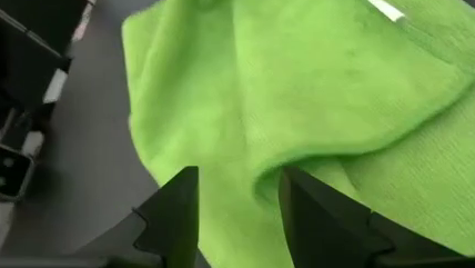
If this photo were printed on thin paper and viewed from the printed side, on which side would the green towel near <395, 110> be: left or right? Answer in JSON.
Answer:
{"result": "right"}
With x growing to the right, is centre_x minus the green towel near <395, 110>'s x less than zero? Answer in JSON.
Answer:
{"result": "yes"}
